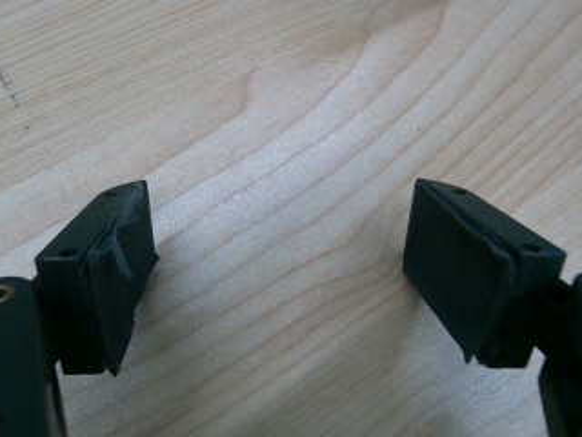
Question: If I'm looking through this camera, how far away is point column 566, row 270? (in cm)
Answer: 11.6 cm

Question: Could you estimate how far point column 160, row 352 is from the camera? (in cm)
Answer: 9.5 cm

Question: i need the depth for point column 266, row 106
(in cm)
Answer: 13.1 cm

